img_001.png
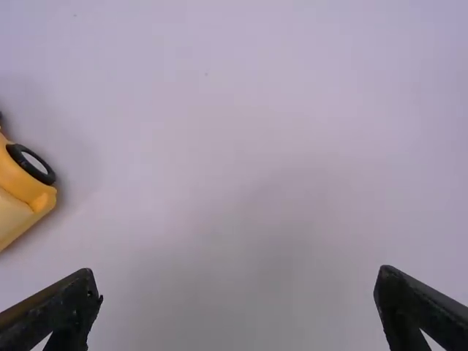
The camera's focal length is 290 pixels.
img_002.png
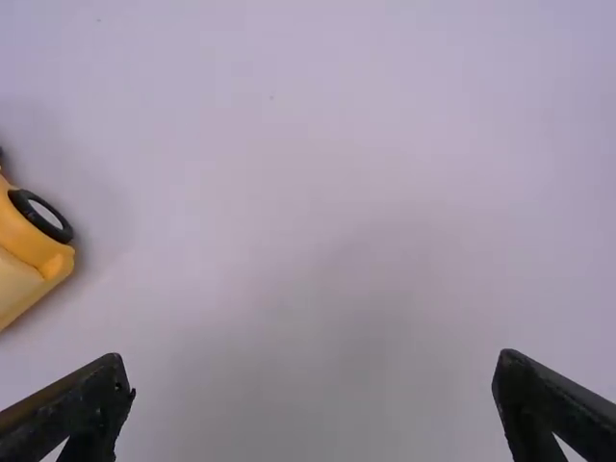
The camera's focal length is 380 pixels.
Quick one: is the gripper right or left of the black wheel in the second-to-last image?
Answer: right
